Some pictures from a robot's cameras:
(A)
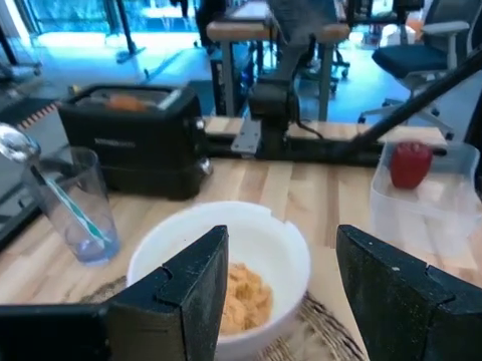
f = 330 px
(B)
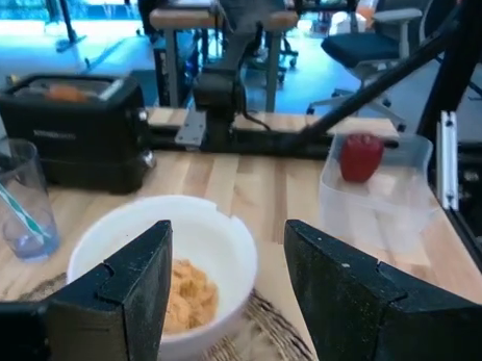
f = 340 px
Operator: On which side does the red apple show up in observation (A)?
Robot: Right
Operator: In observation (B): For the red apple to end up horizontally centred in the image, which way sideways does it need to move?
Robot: Left
